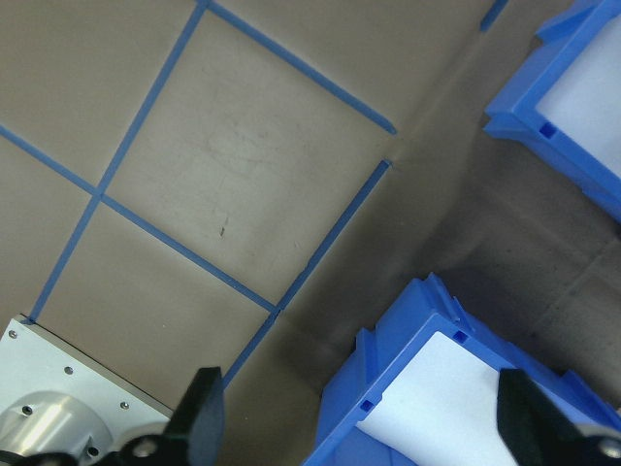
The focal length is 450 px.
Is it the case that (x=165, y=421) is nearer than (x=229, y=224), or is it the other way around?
(x=229, y=224)

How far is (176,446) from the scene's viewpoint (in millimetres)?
107

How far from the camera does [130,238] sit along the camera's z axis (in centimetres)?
50.7

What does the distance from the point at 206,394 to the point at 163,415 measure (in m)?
0.476

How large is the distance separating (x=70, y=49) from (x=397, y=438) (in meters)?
0.544

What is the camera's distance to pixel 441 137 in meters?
0.451

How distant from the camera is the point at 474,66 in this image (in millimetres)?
433

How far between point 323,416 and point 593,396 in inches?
10.59

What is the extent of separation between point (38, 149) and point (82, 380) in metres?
0.275

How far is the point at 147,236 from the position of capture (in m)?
0.504

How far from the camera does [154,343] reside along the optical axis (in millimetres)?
534

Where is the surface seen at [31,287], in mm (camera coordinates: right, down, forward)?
(-337, 65, 533)

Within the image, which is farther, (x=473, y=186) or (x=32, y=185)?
(x=32, y=185)

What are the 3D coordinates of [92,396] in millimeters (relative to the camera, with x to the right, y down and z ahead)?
(-271, 199, 546)

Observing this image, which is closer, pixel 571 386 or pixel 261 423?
pixel 571 386

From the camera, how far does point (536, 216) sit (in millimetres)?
459

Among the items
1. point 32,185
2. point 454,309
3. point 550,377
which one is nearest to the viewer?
point 454,309

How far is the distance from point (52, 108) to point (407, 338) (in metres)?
0.435

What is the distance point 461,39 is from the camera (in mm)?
429

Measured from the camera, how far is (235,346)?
0.525 metres

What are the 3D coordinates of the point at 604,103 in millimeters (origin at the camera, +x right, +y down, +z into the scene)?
(274, -123, 423)

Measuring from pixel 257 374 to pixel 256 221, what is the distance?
184mm

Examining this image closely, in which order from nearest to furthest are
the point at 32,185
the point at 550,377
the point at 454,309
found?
1. the point at 454,309
2. the point at 550,377
3. the point at 32,185
